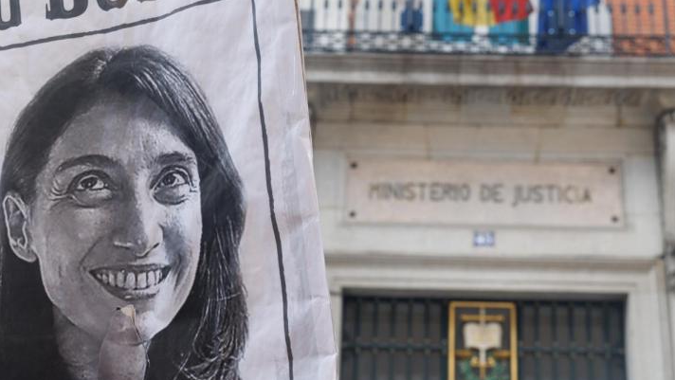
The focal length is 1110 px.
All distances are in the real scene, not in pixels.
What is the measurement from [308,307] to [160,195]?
61 cm

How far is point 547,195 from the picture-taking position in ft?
28.0

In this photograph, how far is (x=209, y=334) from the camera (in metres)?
3.37

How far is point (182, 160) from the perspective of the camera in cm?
348

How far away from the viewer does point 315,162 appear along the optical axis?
28.3 feet

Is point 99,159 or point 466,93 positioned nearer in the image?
point 99,159

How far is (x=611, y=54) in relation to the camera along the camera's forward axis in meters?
8.30

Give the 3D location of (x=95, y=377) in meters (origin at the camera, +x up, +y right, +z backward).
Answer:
(-0.57, -0.73, -3.41)

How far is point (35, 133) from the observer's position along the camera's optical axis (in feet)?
12.0

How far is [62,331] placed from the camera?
3.51 meters

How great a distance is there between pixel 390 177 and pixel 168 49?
516 cm

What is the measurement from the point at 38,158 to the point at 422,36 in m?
5.58

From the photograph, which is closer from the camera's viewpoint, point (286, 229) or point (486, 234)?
point (286, 229)

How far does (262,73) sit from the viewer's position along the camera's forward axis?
341cm

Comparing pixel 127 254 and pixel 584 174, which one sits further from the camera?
pixel 584 174

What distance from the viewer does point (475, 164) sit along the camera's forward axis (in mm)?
8625

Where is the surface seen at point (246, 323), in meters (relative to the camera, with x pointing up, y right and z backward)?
(-0.40, -0.27, -3.32)

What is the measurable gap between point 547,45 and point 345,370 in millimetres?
2969

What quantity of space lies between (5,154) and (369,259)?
16.3 feet

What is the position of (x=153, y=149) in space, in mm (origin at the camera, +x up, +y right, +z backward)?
(129, -581, -3523)

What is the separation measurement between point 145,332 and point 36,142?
2.45 feet
